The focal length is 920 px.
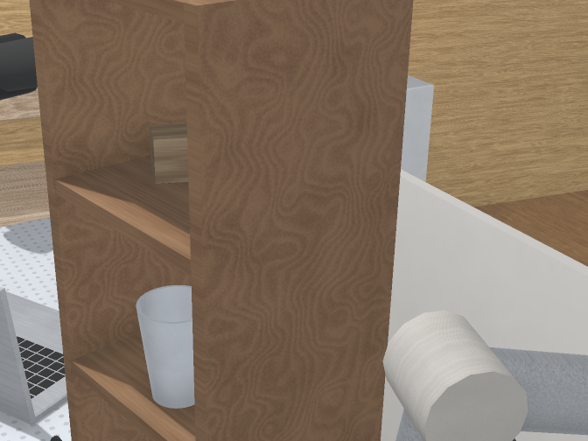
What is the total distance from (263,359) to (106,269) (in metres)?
0.229

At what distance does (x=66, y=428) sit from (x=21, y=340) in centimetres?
21.4

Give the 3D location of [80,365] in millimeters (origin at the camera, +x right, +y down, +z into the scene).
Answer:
(-215, 146, 933)

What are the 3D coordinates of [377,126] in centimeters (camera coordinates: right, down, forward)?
(7.2, -8.1, 79.0)

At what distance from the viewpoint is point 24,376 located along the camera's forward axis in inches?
45.21

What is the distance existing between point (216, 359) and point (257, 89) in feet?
0.730

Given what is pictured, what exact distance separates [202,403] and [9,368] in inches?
18.78

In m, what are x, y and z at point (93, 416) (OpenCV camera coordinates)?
(-0.213, 0.209, 0.986)

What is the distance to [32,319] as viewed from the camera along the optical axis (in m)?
1.400

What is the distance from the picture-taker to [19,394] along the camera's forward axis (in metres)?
1.162

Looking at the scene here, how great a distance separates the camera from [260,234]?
2.417ft

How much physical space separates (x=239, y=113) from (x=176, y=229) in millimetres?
134

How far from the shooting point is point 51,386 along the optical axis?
1.243 metres

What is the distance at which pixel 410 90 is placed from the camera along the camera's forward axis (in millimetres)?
2751

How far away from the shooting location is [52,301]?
147.5 cm

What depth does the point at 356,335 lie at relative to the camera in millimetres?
868

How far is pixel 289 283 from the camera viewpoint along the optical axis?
2.556 feet
